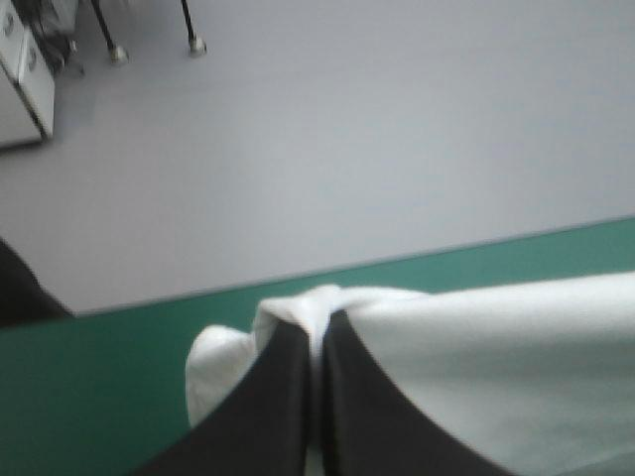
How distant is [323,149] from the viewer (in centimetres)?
128.1

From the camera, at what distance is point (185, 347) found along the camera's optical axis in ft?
1.28

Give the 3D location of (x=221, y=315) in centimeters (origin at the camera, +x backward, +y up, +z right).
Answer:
(-40.6, -8.5, -7.6)

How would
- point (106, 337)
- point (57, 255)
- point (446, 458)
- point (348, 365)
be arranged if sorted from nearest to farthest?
1. point (446, 458)
2. point (348, 365)
3. point (106, 337)
4. point (57, 255)

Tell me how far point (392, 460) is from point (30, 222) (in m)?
1.30

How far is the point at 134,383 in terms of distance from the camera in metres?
0.37

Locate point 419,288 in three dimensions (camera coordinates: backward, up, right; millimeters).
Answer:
(-417, -63, 90)

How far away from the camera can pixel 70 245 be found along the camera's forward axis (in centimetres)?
111.6

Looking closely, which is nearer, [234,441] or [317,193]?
[234,441]

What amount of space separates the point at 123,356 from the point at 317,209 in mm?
779

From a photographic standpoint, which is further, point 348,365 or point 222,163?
point 222,163

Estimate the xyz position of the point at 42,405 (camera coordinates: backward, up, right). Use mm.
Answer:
(-363, -140, -198)

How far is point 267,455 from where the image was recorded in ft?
0.20

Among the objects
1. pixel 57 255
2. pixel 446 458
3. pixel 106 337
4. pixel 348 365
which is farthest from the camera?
pixel 57 255

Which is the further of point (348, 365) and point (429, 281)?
point (429, 281)

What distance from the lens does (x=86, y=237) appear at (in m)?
1.13

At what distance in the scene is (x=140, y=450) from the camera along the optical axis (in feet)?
1.11

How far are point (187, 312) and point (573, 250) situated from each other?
0.34 metres

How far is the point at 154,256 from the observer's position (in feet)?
3.54

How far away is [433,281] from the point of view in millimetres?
420

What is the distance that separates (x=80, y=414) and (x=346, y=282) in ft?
0.74

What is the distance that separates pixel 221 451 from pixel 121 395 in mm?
346

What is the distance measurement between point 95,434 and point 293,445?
341mm
